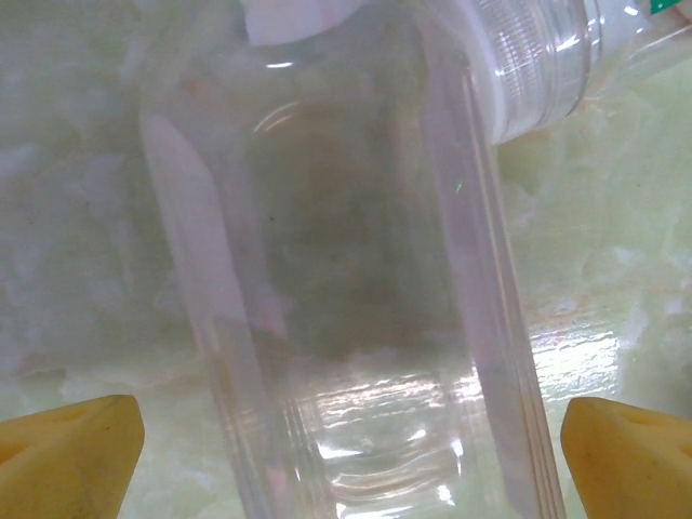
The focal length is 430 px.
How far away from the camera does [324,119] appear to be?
0.400 feet

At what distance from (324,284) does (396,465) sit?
6.3cm

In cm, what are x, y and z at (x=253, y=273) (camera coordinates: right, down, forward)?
(-2.8, 0.4, 12.7)

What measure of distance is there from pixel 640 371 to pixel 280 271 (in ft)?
0.39

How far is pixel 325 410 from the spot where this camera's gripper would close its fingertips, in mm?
42

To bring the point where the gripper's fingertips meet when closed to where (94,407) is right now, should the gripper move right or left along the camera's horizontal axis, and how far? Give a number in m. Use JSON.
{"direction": "left", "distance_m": 0.051}

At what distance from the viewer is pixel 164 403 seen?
0.13 metres

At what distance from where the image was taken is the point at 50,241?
12.3 centimetres

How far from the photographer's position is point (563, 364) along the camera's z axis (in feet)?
0.44

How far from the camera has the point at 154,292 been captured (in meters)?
0.13

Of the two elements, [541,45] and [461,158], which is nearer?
[541,45]

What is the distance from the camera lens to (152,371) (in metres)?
0.13

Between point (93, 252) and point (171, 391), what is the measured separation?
0.05 m

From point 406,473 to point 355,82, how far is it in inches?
4.79

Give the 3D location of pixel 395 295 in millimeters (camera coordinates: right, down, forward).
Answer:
(15, 11, 129)

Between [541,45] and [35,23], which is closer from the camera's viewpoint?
[541,45]

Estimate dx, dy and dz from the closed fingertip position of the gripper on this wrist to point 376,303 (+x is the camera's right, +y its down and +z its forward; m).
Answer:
(0.008, -0.016, 0.034)

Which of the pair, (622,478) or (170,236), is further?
(170,236)

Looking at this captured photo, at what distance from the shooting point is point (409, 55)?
12.1 centimetres

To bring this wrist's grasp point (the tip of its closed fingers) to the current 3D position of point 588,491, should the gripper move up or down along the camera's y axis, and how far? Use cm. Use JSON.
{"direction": "down", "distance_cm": 1.7}

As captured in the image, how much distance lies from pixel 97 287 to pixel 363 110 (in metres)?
0.09

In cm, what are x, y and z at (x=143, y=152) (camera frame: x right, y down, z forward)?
(-5.8, -3.0, 12.1)

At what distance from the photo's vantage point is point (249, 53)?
0.12 m

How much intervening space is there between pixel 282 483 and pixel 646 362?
0.403 feet

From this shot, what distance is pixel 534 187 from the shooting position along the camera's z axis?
0.13 meters
